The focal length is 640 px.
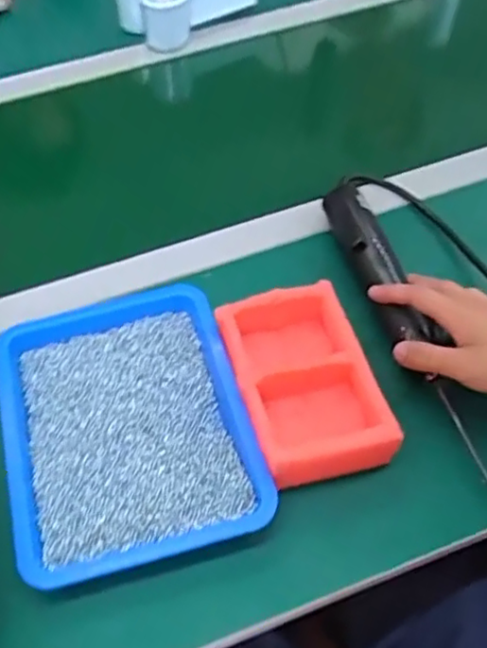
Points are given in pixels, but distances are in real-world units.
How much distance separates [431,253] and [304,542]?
0.308 meters

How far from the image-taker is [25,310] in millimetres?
590

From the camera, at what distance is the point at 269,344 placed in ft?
1.704

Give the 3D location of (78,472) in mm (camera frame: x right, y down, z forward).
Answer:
(-119, 107, 446)

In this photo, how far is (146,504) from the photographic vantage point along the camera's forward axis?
16.86 inches

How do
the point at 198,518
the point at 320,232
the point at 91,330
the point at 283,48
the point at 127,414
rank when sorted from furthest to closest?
the point at 283,48 > the point at 320,232 > the point at 91,330 > the point at 127,414 > the point at 198,518

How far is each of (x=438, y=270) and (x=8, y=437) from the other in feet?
1.350

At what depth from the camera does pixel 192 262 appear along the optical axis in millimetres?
608

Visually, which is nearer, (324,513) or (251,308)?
(324,513)

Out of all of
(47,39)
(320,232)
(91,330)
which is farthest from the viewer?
(47,39)

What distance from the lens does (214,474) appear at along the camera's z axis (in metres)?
0.447

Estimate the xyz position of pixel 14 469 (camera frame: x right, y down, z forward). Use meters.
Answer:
(-0.164, 0.105, 0.442)

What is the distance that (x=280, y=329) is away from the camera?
0.518 meters

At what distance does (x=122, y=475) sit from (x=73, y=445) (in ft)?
0.151

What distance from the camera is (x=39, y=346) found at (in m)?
0.524

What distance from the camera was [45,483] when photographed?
17.31 inches

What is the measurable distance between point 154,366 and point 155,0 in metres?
0.527

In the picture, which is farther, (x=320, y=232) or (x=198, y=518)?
(x=320, y=232)

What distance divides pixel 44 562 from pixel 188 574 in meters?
0.096

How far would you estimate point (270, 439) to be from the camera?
0.434 m

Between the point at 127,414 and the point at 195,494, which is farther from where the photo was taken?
the point at 127,414

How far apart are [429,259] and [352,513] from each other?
0.274 metres

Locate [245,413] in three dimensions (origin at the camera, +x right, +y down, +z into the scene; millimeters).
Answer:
(1, 65, 458)
